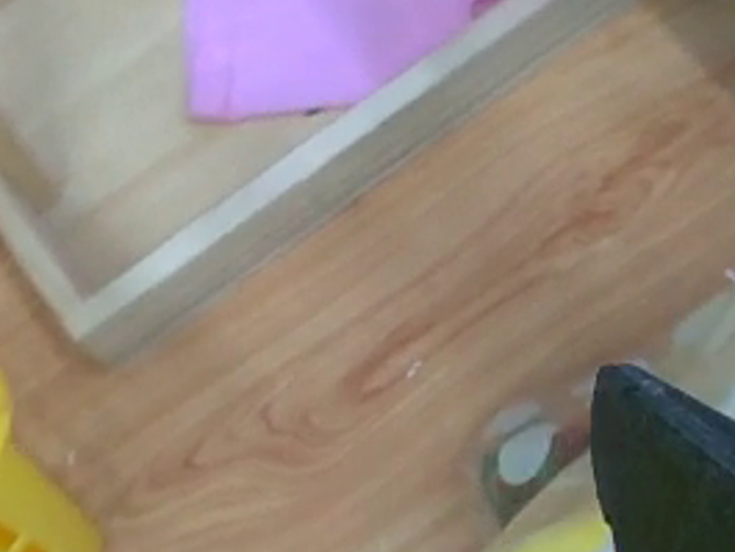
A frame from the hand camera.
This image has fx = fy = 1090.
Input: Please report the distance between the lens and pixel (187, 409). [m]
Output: 0.505 metres
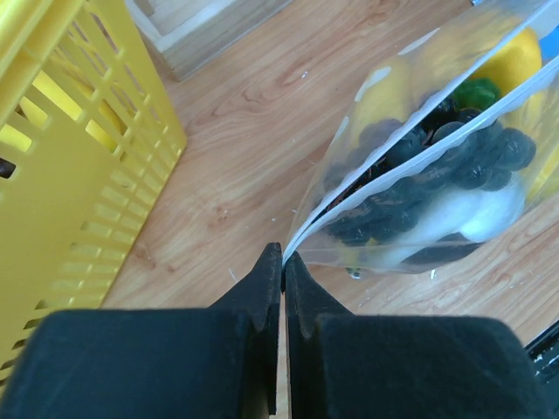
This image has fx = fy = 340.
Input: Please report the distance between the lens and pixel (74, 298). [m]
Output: 0.281 metres
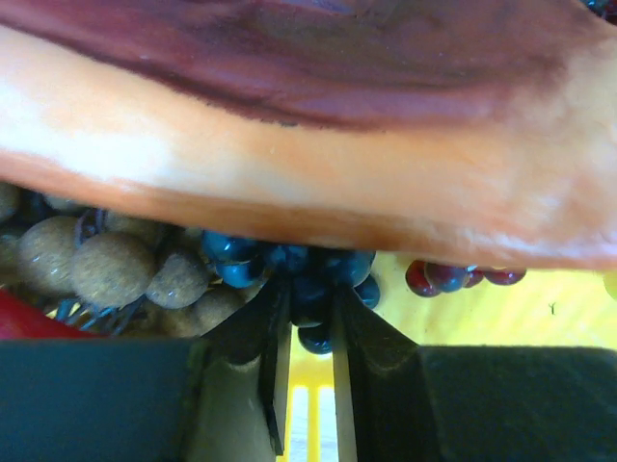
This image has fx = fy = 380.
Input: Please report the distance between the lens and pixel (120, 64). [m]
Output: 0.060 metres
